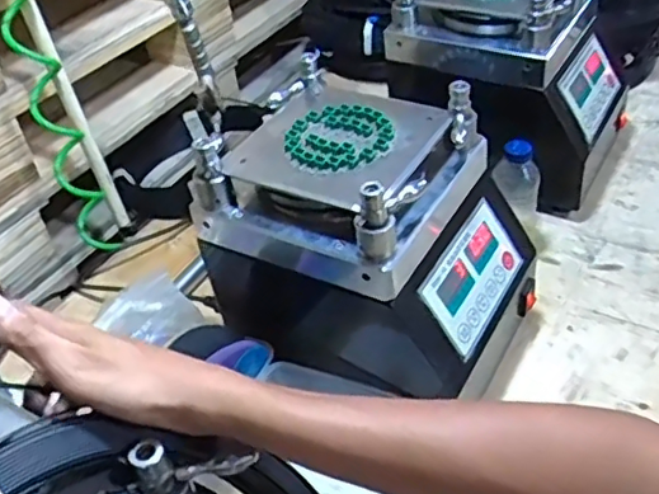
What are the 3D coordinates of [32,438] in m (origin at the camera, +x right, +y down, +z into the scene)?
(-0.163, 0.106, 0.405)

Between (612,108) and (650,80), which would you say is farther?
(650,80)

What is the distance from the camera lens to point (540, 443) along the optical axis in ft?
1.191

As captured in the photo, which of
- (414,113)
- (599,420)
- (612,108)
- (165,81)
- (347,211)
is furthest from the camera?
(165,81)

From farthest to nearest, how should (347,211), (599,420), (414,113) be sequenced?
(414,113) → (347,211) → (599,420)

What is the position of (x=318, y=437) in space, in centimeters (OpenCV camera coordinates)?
(-0.6, 10.2, 38.4)

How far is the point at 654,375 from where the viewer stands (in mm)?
757

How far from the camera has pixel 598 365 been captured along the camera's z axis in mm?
778

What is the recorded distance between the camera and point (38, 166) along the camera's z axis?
1.006m

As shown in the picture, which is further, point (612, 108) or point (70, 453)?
point (612, 108)

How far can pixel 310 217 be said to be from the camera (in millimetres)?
660

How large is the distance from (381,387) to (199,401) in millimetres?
330

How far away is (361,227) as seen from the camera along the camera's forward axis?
58.4cm

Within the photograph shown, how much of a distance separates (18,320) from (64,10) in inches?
34.07

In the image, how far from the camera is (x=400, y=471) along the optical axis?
377mm

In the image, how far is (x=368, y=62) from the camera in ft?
4.120

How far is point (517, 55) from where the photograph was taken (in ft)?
2.765

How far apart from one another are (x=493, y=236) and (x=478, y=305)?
0.081 meters

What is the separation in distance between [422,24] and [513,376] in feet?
1.493

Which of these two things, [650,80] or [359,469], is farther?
[650,80]

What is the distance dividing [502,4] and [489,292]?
1.180 ft

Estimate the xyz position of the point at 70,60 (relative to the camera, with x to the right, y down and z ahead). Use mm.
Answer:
(-372, -269, 1036)

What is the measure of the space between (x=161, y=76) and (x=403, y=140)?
62.1 centimetres
